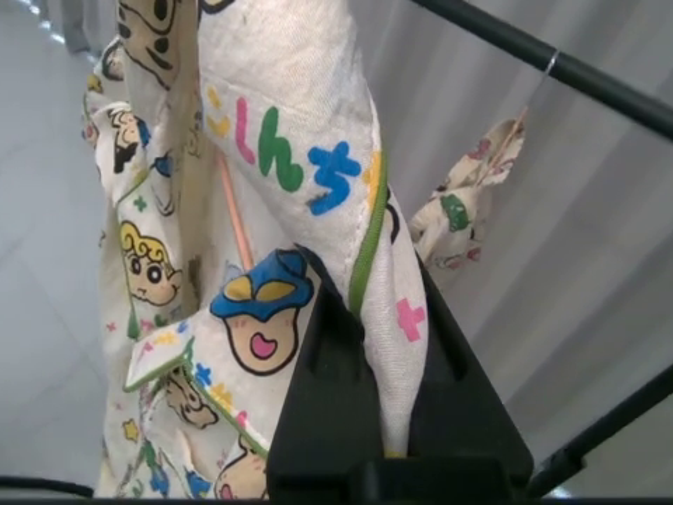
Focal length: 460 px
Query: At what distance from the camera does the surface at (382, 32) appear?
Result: about 1.28 meters
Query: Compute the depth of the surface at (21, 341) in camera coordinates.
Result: about 1.21 meters
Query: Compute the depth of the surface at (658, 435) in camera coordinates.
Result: about 1.11 meters
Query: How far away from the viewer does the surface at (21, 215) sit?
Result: about 1.51 meters
